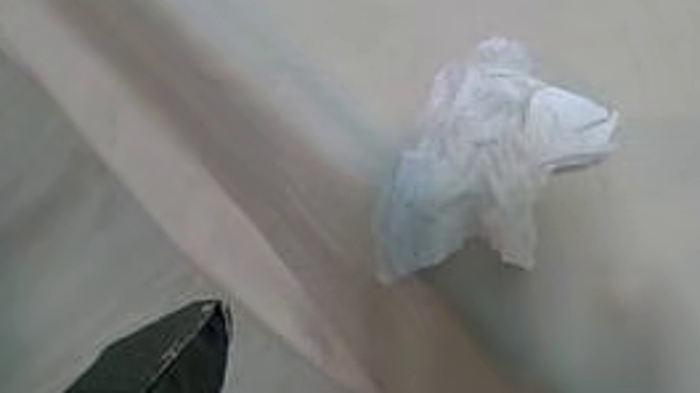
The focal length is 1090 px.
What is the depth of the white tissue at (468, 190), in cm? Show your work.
Actual size ≈ 6.4 cm
Opposite edges: (412, 271), (545, 82)
Size in the image = √((545 − 412)² + (271 − 82)²) = 231 px
Depth = focal length × actual size / size in the image = 1090 × 6.4 / 231 = 30.2 cm
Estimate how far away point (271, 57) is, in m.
0.346
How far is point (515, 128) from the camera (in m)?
0.303
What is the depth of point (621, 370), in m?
0.303
